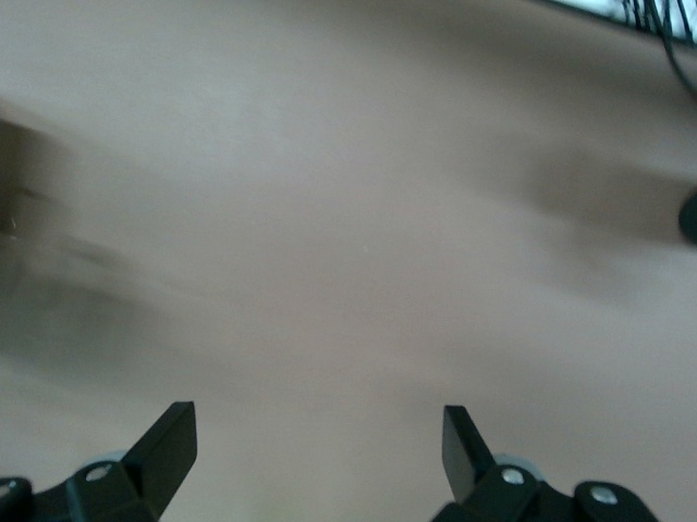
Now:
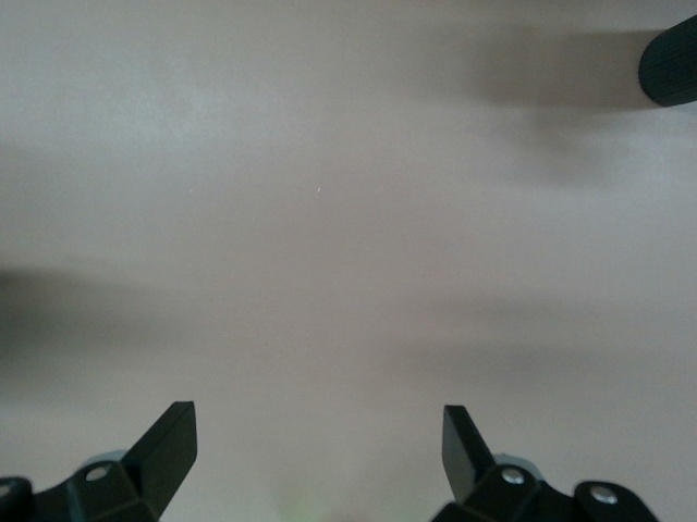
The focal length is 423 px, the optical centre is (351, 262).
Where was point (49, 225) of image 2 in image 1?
[121, 222]
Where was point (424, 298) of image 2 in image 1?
[436, 369]
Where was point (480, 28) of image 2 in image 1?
[544, 144]
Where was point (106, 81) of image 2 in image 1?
[205, 112]
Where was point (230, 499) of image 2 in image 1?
[211, 508]
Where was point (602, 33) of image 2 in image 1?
[653, 173]
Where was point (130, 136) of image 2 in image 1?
[212, 163]
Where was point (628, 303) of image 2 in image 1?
[626, 421]
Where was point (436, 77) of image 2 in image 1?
[494, 177]
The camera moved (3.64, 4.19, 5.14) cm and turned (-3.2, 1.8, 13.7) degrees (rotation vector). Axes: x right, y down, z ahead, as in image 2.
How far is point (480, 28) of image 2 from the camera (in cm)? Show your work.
Same point in image 1: (544, 144)
Lens distortion: small
With the camera's turn undone = (544, 144) rotated by (3.2, -1.8, -13.7) degrees = (496, 79)
Disparity in y = 79 − 28 = 51 px
Pixels from centre = 79 − 262 = -183 px
Depth = (focal length × move down − pixels from centre × move ahead) ÷ disparity = (423 × 4.19 − (-183) × 5.14) ÷ 51 = (1772.37 − (-940.62)) ÷ 51 = 2712.99 ÷ 51 = 53.2 cm
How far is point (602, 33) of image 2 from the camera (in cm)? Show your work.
Same point in image 1: (653, 173)
Lens distortion: small
With the camera's turn undone = (653, 173) rotated by (3.2, -1.8, -13.7) degrees = (607, 83)
Disparity in y = 83 − 33 = 50 px
Pixels from centre = 83 − 262 = -179 px
Depth = (focal length × move down − pixels from centre × move ahead) ÷ disparity = (423 × 4.19 − (-179) × 5.14) ÷ 50 = (1772.37 − (-920.06)) ÷ 50 = 2692.43 ÷ 50 = 53.8 cm
